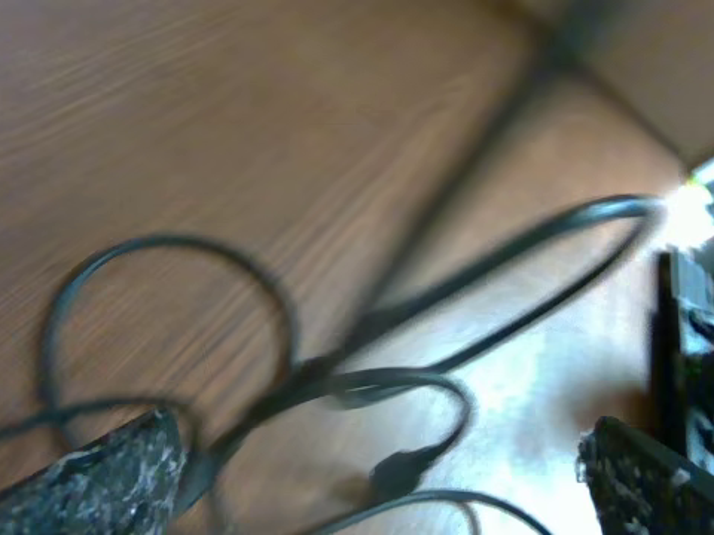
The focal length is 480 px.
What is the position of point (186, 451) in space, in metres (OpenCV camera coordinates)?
(-0.081, 0.088, 0.237)

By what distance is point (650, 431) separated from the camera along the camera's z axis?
402mm

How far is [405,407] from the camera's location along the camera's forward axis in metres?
0.302

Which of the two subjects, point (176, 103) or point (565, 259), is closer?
point (176, 103)

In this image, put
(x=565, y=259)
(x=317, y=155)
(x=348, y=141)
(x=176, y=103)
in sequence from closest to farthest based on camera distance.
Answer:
(x=176, y=103), (x=317, y=155), (x=348, y=141), (x=565, y=259)

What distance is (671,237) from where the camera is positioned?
2.009 feet

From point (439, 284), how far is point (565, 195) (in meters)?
0.254

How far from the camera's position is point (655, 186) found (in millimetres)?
664

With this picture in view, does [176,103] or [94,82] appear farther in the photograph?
[176,103]

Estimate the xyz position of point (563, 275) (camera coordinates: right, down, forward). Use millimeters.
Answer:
(198, 8, 450)

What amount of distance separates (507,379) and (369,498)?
0.476ft

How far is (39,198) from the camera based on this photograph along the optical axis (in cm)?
26.6

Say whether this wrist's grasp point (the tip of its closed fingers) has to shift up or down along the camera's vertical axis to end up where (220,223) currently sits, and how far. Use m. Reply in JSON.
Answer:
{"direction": "up", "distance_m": 0.061}

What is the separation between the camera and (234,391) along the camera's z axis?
0.857ft

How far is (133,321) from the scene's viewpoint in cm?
25.6

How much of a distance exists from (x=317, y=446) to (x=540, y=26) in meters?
0.760

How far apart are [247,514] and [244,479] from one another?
16mm

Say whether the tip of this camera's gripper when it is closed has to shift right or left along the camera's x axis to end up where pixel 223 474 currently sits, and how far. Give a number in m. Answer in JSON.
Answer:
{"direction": "left", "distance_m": 0.071}

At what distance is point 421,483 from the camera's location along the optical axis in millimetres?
282

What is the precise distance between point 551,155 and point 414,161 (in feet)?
0.734

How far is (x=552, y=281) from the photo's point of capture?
43.8 cm

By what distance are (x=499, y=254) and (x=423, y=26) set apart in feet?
1.026

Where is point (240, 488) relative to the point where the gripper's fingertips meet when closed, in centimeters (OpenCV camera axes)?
(-6.3, 7.4, 14.4)

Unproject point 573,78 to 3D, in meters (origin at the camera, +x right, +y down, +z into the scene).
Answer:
(0.332, -0.291, 0.714)

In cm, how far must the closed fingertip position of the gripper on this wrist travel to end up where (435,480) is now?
21.8

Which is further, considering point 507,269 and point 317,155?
point 507,269

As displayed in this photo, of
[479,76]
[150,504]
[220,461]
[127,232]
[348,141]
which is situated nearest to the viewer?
[150,504]
